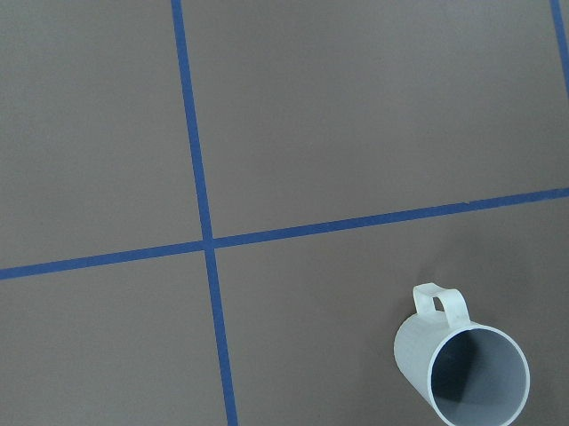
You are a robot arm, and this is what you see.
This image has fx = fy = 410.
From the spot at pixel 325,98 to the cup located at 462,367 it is 297 millimeters.
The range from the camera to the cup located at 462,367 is 394 millimeters.
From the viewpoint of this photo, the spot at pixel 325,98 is 428 millimeters away.
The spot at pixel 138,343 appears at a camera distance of 404 millimeters.
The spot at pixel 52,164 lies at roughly 411 millimeters from the camera.
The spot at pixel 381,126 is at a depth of 428 millimeters.
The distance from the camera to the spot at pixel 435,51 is 436 millimeters.
